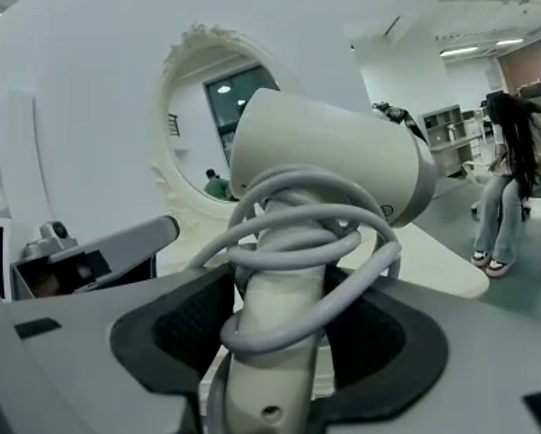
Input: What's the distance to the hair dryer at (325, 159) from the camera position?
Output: That's 10.6 centimetres.
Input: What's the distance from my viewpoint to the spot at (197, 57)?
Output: 60.7 centimetres or so.
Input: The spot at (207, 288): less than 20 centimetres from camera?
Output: Yes.
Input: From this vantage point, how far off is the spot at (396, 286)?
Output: Somewhere near 8.1 centimetres.
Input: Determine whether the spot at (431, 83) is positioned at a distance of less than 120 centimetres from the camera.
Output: No.
